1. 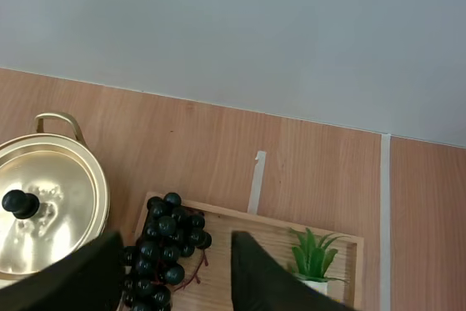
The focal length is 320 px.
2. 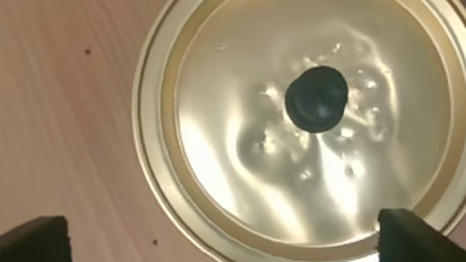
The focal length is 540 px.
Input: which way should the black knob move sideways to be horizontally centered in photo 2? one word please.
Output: Left.
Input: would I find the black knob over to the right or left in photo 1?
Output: Left.
